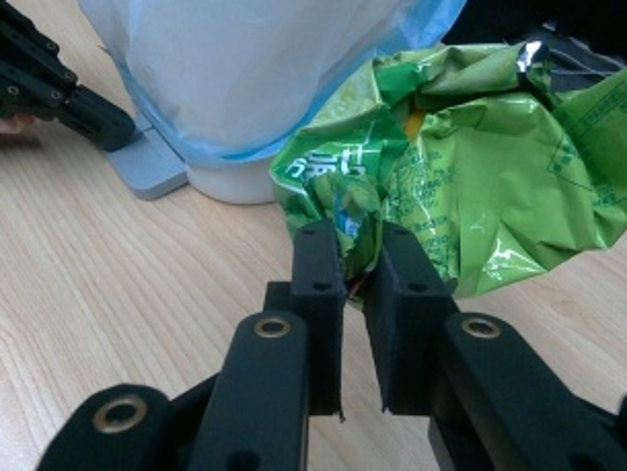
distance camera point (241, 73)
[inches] ~7.8 inches
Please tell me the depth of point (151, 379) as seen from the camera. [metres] ~0.215 metres
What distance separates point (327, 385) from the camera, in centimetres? ~7.9 centimetres
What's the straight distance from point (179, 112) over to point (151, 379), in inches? ~5.3 inches
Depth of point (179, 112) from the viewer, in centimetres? ~22.9 centimetres
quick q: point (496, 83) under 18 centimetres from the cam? Yes
